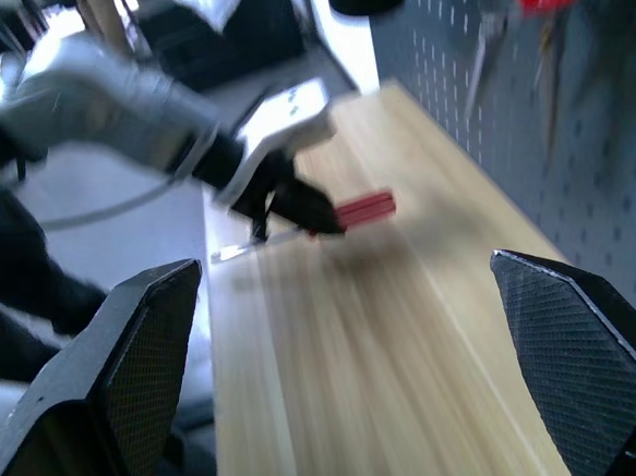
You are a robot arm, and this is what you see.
> What is the direct line distance between point (168, 267) and point (217, 269)? Use mm.
343mm
> Can you tell how far point (168, 267) is from the camera? Use mm.
92mm
> dist point (479, 447) to point (304, 451)? Use mm.
108mm
> Where along the depth axis is point (217, 269), counting from the camera? Use mm.
427mm
> quick check: point (462, 191) or point (226, 181) closer to cam?
point (226, 181)
> What is the depth value of point (304, 451)? Use mm.
277mm
> Of point (479, 447) and point (519, 307), which is a longer way from the camera?
point (479, 447)
